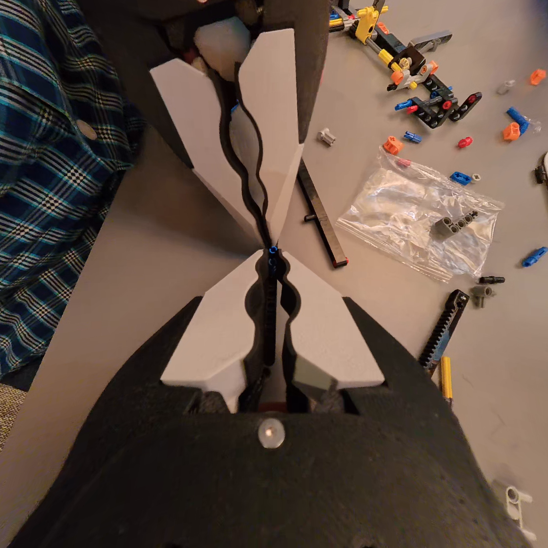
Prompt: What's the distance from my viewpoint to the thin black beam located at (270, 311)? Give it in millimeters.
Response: 152

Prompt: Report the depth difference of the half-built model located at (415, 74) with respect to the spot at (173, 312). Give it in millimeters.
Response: 81

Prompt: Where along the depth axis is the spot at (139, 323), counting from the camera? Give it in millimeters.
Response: 147

